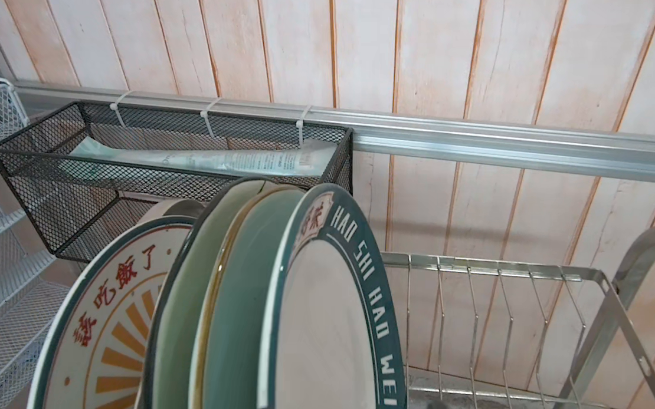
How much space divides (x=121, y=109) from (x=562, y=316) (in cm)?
58.9

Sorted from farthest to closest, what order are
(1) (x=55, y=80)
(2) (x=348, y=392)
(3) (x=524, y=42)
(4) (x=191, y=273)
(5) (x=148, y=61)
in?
(1) (x=55, y=80) > (5) (x=148, y=61) > (3) (x=524, y=42) > (2) (x=348, y=392) > (4) (x=191, y=273)

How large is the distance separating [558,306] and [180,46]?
1.790ft

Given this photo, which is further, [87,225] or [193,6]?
[87,225]

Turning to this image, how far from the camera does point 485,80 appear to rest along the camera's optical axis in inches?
14.96

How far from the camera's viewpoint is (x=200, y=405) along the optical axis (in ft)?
0.40

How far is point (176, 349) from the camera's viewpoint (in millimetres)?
130

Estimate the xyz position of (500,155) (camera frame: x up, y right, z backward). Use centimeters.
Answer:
(4.4, 16.8, -37.3)

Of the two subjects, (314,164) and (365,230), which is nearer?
(365,230)

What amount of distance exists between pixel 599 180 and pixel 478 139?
148 millimetres

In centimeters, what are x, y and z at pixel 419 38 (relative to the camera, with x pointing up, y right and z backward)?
(15.0, 9.0, -37.7)

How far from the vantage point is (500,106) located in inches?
15.31

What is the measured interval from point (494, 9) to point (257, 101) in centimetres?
26.1

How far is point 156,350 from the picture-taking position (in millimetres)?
130

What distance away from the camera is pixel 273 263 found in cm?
15.5

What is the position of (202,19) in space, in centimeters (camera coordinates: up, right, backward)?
(18.3, -13.1, -42.6)

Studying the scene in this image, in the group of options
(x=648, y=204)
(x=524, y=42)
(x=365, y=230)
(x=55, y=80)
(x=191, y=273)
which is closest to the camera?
(x=191, y=273)

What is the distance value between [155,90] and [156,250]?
0.32 metres

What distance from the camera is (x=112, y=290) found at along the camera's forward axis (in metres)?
0.20

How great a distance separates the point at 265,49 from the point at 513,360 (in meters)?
0.52

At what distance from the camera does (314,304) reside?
0.21m

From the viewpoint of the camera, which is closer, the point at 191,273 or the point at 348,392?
the point at 191,273

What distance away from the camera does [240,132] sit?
0.43 m
